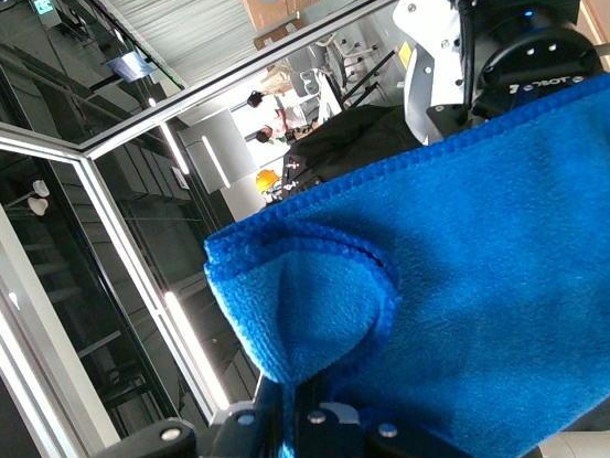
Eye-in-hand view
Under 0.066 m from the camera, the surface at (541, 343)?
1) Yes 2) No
2
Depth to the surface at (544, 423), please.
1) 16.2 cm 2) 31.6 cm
1
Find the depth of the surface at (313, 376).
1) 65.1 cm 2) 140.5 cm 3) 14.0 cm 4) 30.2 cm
3
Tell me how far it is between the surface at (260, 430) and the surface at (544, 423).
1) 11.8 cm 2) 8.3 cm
1
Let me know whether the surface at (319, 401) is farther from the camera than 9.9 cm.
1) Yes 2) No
1
